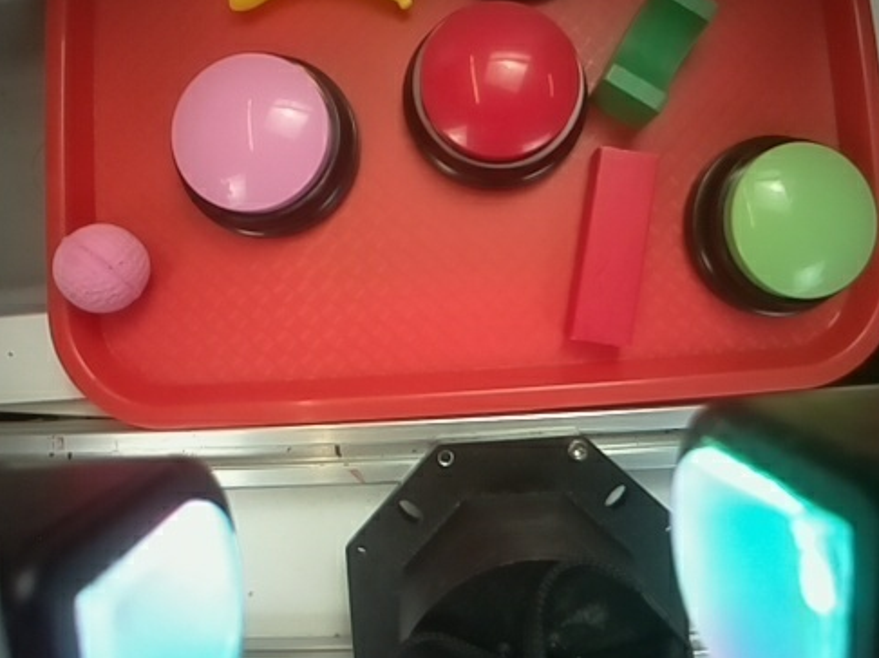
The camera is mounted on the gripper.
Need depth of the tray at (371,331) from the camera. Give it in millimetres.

Roughly 290 millimetres.

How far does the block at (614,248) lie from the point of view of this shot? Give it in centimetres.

That's 28.0 centimetres.

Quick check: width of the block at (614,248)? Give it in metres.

Just about 0.031 metres.

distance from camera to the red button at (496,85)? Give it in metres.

Estimated at 0.258 metres.

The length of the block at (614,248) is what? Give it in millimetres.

Maybe 93 millimetres.

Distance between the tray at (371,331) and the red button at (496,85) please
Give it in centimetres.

They're about 12.8 centimetres apart.

